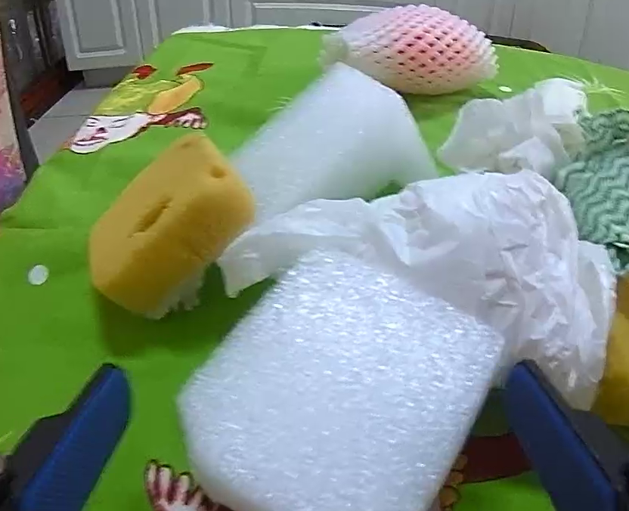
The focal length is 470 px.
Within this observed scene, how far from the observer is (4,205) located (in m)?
0.235

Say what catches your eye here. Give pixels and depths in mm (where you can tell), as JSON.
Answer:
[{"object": "white foam block", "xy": [344, 407], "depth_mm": 98}, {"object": "green patterned cloth", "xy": [612, 188], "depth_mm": 157}, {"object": "pink foam fruit net", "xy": [416, 48]}]

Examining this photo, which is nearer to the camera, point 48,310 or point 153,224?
point 153,224

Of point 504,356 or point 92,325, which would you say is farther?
point 92,325

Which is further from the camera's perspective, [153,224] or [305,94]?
[305,94]

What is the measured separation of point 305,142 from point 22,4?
211.4 centimetres

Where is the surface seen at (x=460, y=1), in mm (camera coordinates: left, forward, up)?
(-511, 1400, 882)

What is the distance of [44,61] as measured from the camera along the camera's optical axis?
1755mm

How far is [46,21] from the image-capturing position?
1660mm

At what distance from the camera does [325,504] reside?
0.084 metres

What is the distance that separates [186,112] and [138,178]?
13.2 centimetres

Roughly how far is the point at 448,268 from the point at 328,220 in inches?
1.63

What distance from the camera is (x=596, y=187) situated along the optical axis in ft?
0.532

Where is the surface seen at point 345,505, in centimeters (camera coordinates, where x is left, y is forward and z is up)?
(-0.6, 8.4, -5.0)

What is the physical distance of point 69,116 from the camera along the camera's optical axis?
5.343ft

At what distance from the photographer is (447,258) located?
12.2 cm

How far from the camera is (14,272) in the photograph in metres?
0.191

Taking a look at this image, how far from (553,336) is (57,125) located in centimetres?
187.7
